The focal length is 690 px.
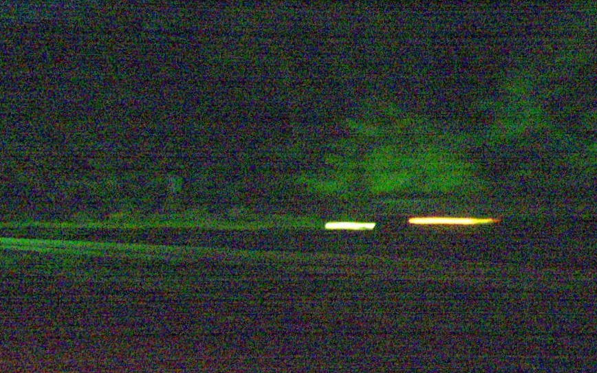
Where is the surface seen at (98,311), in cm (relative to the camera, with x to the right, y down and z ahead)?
(-299, 186, 1100)

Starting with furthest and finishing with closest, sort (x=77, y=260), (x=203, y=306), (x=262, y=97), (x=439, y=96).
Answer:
(x=262, y=97) → (x=439, y=96) → (x=77, y=260) → (x=203, y=306)

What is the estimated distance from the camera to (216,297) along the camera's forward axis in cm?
1154

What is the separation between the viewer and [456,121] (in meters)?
36.8

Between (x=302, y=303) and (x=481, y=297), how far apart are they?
3.07m

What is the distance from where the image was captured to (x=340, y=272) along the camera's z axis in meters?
10.1

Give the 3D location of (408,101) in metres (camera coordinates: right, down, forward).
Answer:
(6.18, -4.65, 38.01)

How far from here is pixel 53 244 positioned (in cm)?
1747

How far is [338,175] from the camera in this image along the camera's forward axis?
3664 centimetres

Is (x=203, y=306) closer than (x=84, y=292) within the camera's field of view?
Yes

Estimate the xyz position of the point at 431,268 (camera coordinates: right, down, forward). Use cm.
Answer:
(174, 104, 879)

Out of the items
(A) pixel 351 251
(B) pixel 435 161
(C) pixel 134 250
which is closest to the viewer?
(A) pixel 351 251

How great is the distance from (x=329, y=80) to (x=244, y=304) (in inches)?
1295

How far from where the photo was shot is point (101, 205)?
58170 mm

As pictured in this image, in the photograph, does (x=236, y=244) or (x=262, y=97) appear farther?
(x=262, y=97)

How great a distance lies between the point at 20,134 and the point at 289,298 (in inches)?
2061

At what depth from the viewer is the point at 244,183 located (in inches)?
1748

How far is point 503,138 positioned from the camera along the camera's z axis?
3045 centimetres

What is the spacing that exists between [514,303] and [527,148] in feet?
76.0

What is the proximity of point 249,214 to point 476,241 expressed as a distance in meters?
31.3

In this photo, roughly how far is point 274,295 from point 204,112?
141 feet

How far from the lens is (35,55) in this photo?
195ft

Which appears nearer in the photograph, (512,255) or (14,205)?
(512,255)
